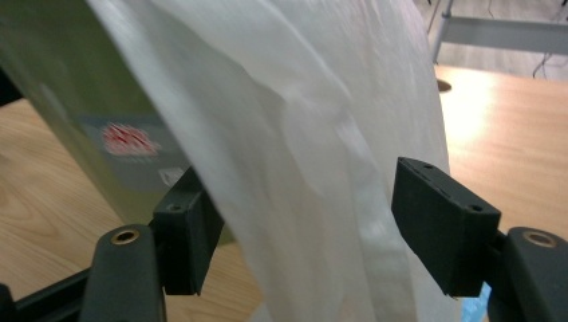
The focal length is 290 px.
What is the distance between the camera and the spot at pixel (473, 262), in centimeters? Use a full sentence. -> In camera coordinates, the spot at pixel (473, 262) has a depth of 6.9 cm.
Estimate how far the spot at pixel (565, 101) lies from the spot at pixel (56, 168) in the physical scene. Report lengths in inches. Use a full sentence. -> In the real scene, the spot at pixel (56, 168) and the spot at pixel (565, 101) are separated by 24.4 in, point to point.
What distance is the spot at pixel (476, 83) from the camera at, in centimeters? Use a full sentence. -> Relative to the camera, the spot at pixel (476, 83) sits at a depth of 42.8 cm.
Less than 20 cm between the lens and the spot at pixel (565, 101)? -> No
